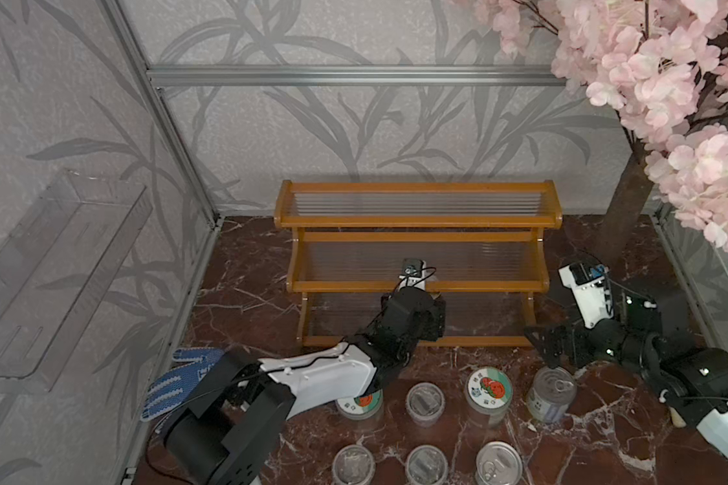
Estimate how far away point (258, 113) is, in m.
1.050
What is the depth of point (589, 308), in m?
0.659
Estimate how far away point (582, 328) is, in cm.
65.6
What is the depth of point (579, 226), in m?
1.212
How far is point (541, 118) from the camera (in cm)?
107.2
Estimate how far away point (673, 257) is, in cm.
118.5
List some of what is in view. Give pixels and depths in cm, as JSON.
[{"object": "brown tree trunk", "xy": [616, 233], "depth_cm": 91.5}]
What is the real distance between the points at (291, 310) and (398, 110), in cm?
50.0
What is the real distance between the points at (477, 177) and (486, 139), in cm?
11.4
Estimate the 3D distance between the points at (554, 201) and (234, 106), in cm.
70.6
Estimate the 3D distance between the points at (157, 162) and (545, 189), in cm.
81.9
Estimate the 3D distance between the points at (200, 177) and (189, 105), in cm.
19.7
